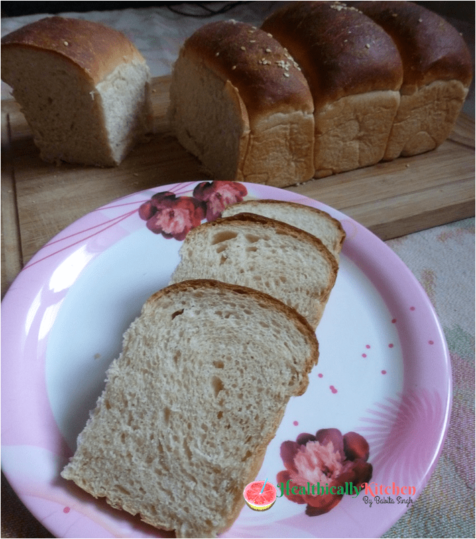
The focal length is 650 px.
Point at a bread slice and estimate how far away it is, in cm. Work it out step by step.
Pixel: (194, 405)
Opposite edges: (125, 509), (264, 294)
Size in the image = √((264 − 125)² + (509 − 294)²) = 256 px
True size ≈ 11.5 cm
Depth = focal length × true size / size in the image = 650 × 11.5 / 256 = 29.2 cm
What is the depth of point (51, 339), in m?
0.34
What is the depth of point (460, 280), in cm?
43.2
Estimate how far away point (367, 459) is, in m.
0.30
